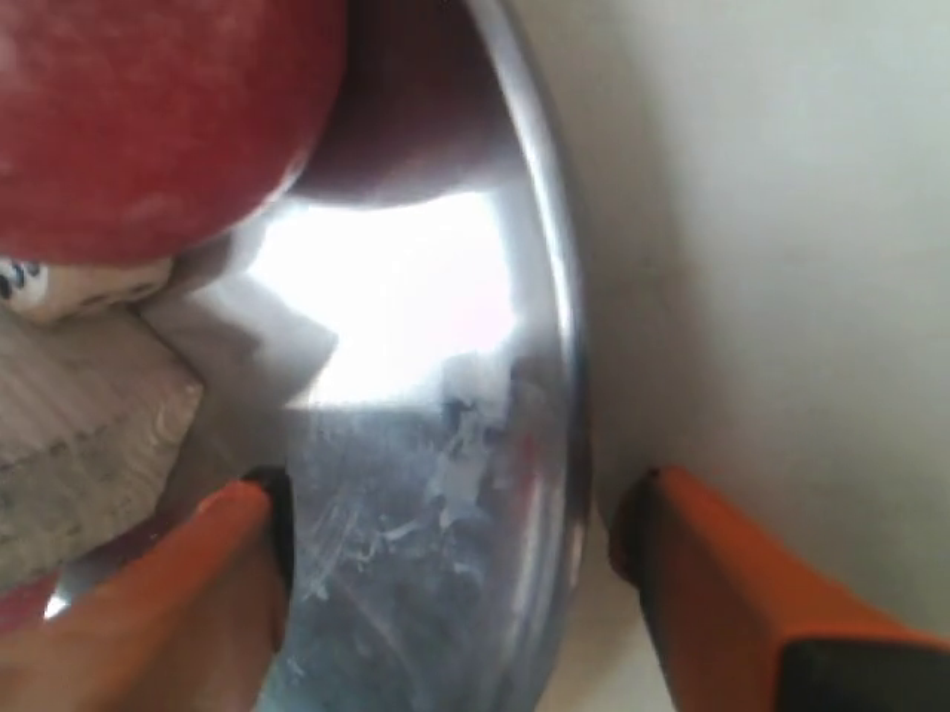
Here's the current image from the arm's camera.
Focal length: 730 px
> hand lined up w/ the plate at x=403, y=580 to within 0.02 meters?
no
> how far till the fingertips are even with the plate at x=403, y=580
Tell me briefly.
0.03 meters or so.
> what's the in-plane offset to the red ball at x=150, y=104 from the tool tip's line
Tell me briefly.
Roughly 0.04 meters to the left and 0.07 meters up.
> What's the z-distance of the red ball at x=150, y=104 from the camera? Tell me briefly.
0.09 meters.
